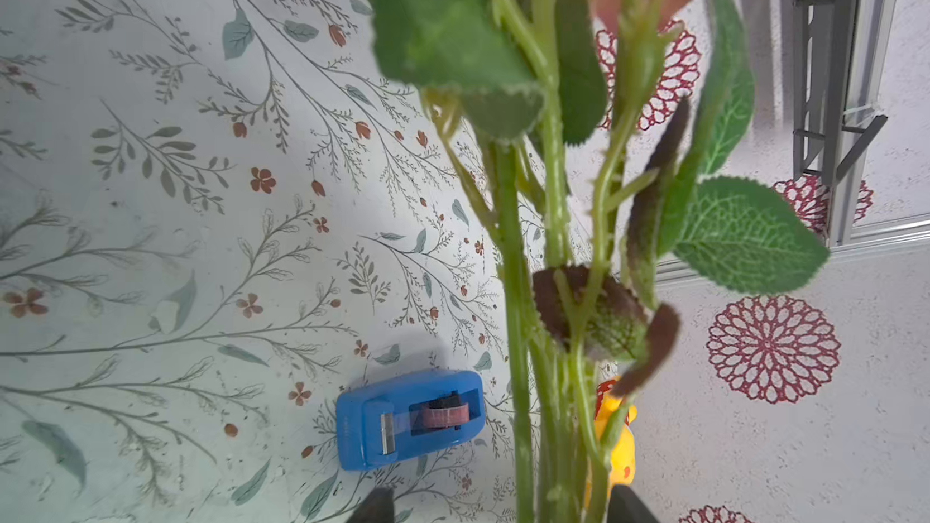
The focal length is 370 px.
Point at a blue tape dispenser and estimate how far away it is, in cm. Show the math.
Location: (408, 418)
Opposite edges: (337, 437), (483, 395)
Size in the image = √((483 - 337)² + (437 - 395)²) = 152 px
Actual size ≈ 11.7 cm
Depth = focal length · actual size / size in the image = 370 · 11.7 / 152 = 28.5 cm
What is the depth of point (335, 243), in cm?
28.1
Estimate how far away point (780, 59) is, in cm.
46.6
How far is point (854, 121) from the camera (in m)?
0.49
